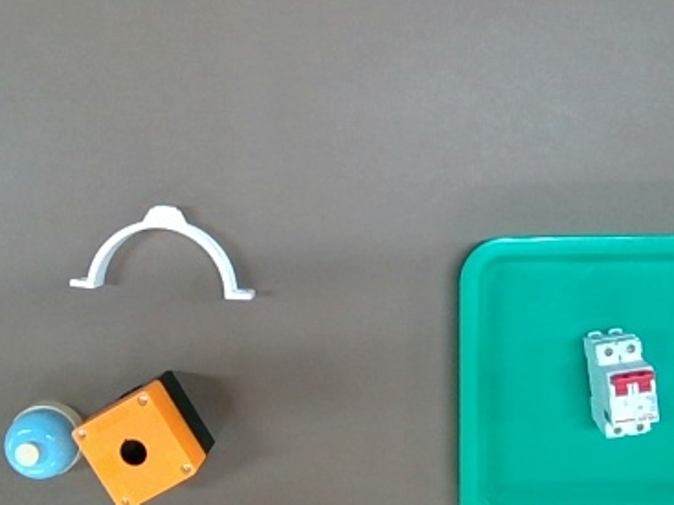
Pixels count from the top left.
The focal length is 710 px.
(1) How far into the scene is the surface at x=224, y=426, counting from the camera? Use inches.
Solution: Roughly 24.4 in from the viewpoint.
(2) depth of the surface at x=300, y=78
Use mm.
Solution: The depth is 580 mm.
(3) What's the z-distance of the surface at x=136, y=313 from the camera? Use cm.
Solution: 61.5 cm.
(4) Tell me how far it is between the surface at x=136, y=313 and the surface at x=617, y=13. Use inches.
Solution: My estimate is 18.3 in.
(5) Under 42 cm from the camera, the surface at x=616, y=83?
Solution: nope
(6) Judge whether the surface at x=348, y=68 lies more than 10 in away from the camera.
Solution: yep
